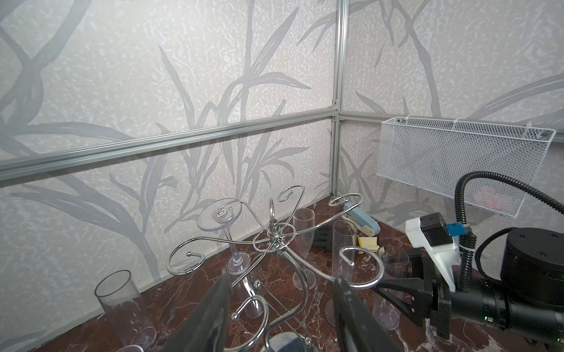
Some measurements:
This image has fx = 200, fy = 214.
From the camera, how far is the surface at (239,92) (cm)?
Approximately 62.9 cm.
From the camera, how far is the surface at (431,174) (cm)?
Approximately 61.6 cm.
From the camera, how far is the surface at (453,266) (cm)?
Approximately 27.8 cm.
From the camera, how far is the surface at (77,225) (cm)?
Approximately 47.8 cm.
From the camera, how far is the surface at (471,28) (cm)?
Approximately 51.2 cm.
From the camera, how far is the surface at (461,93) (cm)?
Approximately 56.0 cm.
Say how far the surface at (77,225) is from the surface at (239,92). In cm, please.
Close to 53.4 cm.
What's the range from the camera to the surface at (277,235) (cm)?
About 24.8 cm.
